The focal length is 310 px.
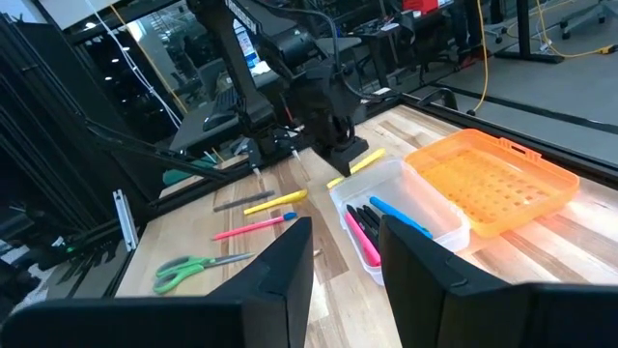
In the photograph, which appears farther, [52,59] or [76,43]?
[76,43]

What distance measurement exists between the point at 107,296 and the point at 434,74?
365.5 centimetres

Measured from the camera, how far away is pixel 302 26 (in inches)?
18.53

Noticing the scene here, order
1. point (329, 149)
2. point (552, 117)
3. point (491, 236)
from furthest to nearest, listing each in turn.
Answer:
point (552, 117) > point (329, 149) > point (491, 236)

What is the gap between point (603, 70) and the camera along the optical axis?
2.285 m

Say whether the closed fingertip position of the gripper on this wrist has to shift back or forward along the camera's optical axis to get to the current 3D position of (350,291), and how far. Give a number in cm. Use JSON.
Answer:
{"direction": "forward", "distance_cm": 26.9}

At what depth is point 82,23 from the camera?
2923mm

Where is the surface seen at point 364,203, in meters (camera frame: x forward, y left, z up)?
(0.505, -0.079, -0.049)

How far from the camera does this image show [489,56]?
336.1 centimetres

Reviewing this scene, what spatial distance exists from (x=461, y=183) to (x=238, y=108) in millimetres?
505

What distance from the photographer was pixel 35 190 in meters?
2.381

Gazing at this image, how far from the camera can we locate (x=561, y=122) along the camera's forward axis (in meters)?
1.952

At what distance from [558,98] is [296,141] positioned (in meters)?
2.298

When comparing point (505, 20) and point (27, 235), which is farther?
point (505, 20)

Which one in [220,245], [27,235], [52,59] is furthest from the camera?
[52,59]

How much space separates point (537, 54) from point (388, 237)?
140.12 inches

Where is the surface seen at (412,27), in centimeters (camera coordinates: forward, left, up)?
(228.2, -71.7, 107.1)

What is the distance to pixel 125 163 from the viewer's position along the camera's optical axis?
755 millimetres

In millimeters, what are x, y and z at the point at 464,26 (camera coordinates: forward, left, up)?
(3301, -1595, 1564)

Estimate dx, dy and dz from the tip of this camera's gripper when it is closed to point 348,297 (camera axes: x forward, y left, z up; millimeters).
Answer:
(263, -29, -130)

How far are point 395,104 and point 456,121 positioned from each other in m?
0.231

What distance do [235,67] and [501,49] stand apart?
3514 mm

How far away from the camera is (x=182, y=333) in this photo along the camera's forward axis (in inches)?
1.38

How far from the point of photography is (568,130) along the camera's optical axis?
1856mm

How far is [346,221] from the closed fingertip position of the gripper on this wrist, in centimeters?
37.8

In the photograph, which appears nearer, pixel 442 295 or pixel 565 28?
pixel 442 295

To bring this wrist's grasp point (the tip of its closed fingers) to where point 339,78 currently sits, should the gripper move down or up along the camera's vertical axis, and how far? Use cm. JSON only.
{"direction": "up", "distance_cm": 14.6}
